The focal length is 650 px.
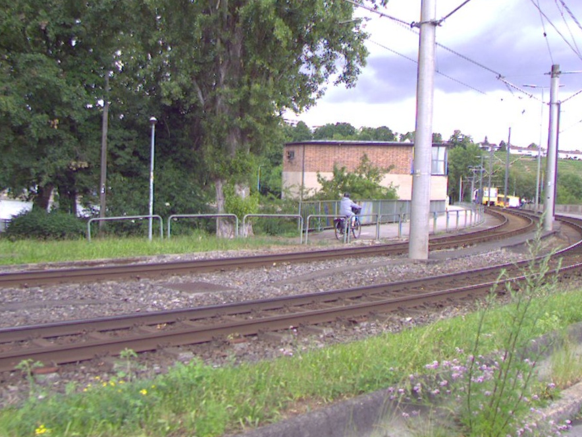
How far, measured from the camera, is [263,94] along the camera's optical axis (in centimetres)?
2017

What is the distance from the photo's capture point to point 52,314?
800 centimetres

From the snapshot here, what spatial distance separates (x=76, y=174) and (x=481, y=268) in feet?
48.3

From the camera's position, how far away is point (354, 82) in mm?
23388

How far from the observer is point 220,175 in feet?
71.5

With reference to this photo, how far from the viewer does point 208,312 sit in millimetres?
8485

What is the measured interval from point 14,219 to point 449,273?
16.8 meters

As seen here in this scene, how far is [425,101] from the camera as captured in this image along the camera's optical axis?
50.4 ft

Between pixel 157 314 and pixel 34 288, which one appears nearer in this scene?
pixel 157 314

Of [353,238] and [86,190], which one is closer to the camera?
[353,238]

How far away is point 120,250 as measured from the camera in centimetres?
1452

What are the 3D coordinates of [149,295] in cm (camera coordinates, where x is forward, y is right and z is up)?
(956, -211, -110)

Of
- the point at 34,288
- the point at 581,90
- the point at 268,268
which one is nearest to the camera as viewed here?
the point at 34,288

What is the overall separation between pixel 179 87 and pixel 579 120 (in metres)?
26.4

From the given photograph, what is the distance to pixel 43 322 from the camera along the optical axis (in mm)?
7242

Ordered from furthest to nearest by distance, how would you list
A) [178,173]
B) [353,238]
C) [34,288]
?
[178,173], [353,238], [34,288]

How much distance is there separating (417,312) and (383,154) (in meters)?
46.9

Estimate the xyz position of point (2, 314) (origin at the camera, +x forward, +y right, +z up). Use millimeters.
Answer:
(7625, -3491, -1111)

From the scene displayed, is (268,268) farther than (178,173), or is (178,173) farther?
(178,173)

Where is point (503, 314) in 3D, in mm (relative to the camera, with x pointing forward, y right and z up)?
(7185, 2236, -978)

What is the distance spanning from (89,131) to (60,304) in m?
15.9

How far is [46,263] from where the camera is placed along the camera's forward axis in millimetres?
12619

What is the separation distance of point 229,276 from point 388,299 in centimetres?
286
